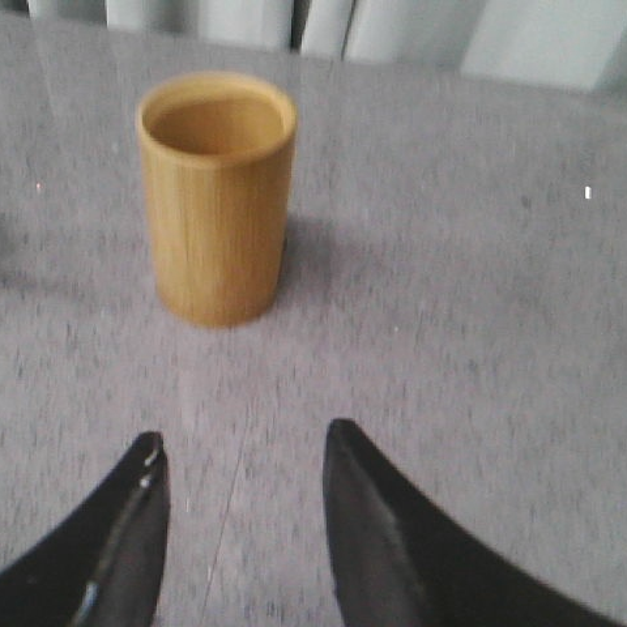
1. Would swinging the camera right bring the bamboo cup closer to the middle of the image?
No.
2. If someone looks at a mirrored copy of this photo, which side, right or left, should they search for the bamboo cup?
Right.
